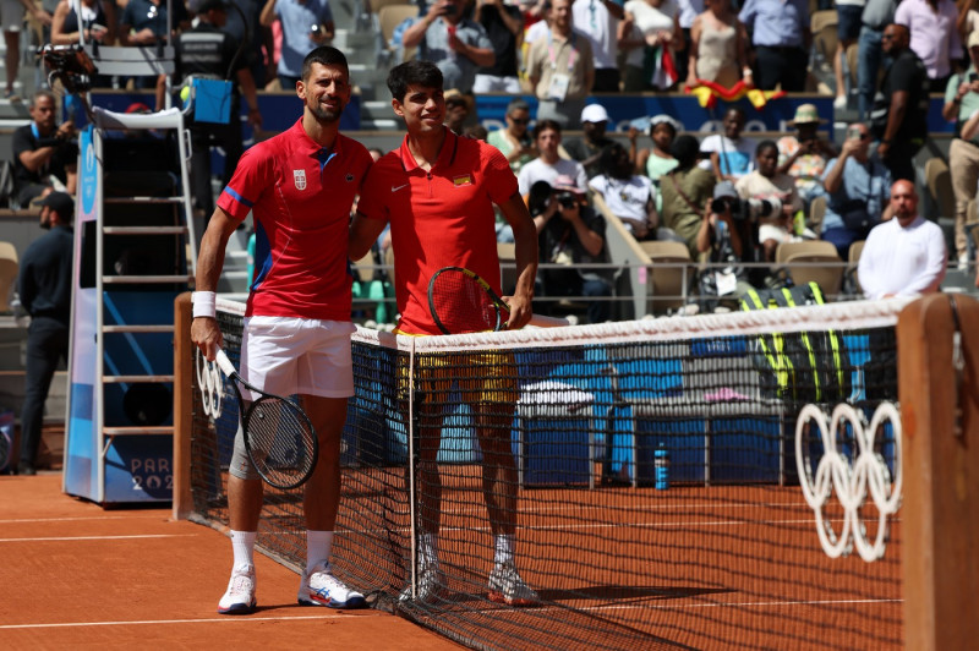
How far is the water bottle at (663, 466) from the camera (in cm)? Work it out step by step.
Endpoints: (662, 442), (662, 490)
Real span: about 35.6 cm
Apparent span = 490 - 442 = 48 px
Focal length: about 1540 px
Depth = focal length * real span / apparent span = 1540 * 35.6 / 48 = 1142.2 cm
